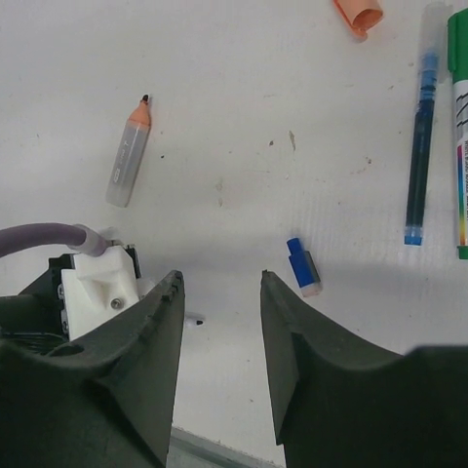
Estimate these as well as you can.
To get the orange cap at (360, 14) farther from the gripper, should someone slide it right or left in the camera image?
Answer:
Right
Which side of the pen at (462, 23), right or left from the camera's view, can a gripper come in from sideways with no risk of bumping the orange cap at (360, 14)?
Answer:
Right
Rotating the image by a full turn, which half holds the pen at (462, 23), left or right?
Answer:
Right
